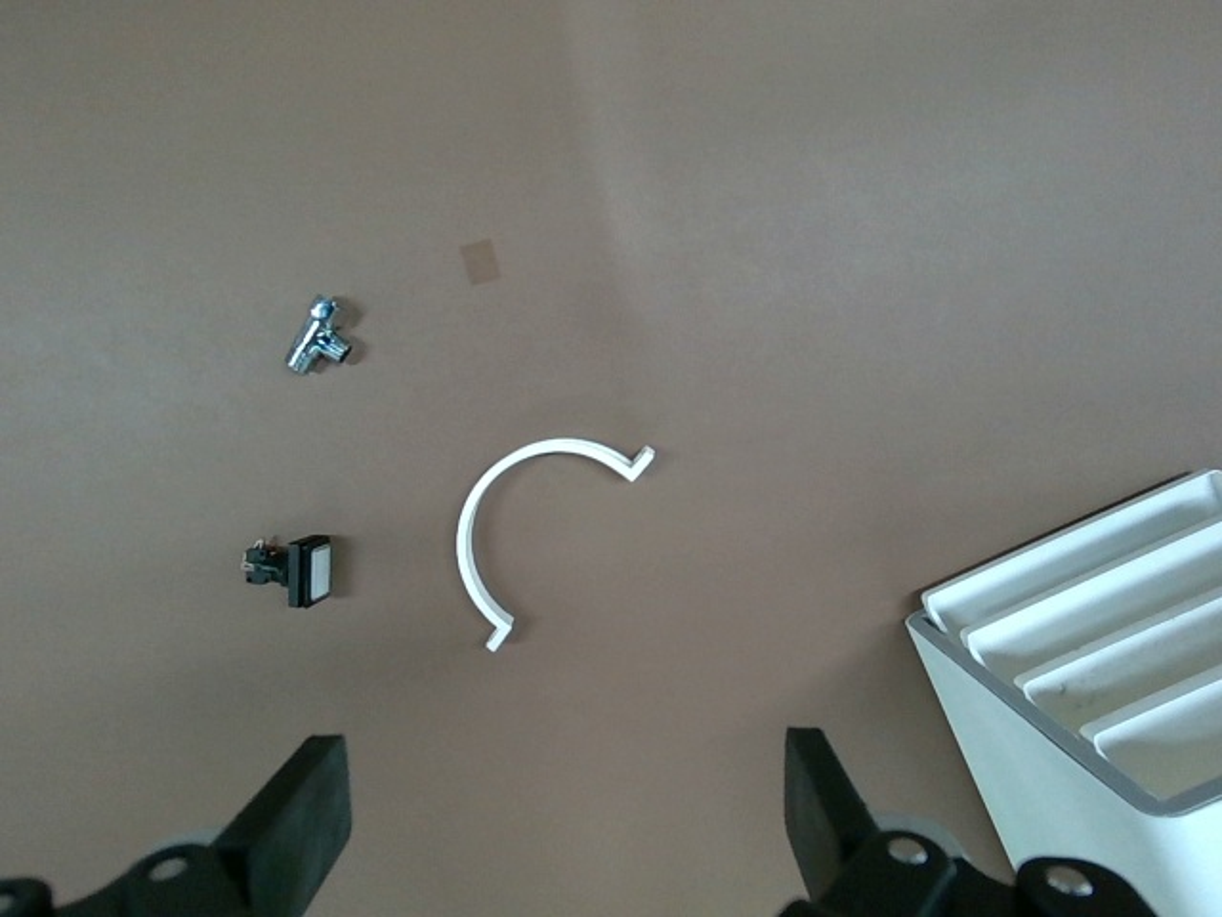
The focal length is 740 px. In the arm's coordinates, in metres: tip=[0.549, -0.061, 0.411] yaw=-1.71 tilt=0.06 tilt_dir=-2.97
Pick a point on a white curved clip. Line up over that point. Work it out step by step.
White curved clip: at (569, 447)
Spot straight below the gripper: (594, 469)
Error right in the picture ~ -0.018 m
Error up in the picture ~ 0.019 m
Picture right, in the arm's axes = (cos(yaw), sin(yaw)) = (cos(-1.71), sin(-1.71)) = (-0.139, -0.990)
Picture up, in the arm's axes = (-sin(yaw), cos(yaw)) = (0.990, -0.139)
Move = error right * picture right + error up * picture up = -0.018 * (-0.139, -0.990) + 0.019 * (0.990, -0.139) = (0.021, 0.015) m
New position = tip + move = (0.549, -0.061) + (0.021, 0.015) = (0.570, -0.046) m
Length of the move = sqrt(0.021**2 + 0.015**2) = 0.026 m
Lined up before the move (within 0.02 m)? 0.026 >= 0.02, so no
